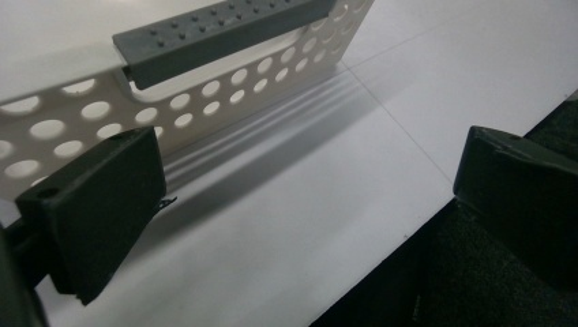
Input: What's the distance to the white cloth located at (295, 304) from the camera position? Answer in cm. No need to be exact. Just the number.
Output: not found
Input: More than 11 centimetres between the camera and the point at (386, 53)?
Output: yes
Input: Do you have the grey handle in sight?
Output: yes
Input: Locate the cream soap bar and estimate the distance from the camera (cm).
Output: no cream soap bar in this image
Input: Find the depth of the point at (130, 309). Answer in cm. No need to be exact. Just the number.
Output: 12
